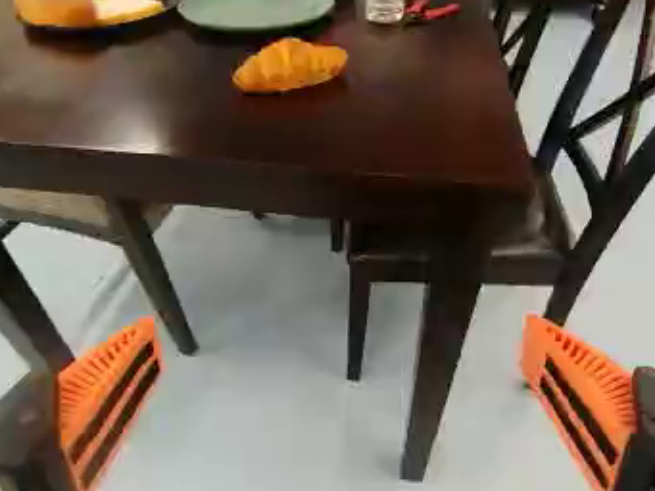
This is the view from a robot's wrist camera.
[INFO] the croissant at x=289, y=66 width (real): 0.062m
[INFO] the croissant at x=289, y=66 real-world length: 0.125m
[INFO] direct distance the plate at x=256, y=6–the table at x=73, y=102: 0.384m
